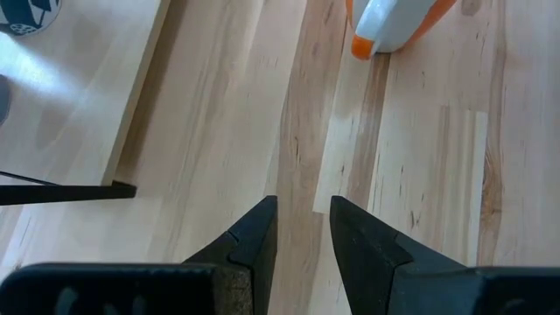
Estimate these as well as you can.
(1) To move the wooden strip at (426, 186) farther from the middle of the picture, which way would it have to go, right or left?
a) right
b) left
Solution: a
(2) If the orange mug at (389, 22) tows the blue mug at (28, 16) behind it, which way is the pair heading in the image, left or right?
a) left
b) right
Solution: b
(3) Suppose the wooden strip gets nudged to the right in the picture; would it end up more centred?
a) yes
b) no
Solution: b
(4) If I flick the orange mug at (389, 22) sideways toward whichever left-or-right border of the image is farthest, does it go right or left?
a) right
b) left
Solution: b
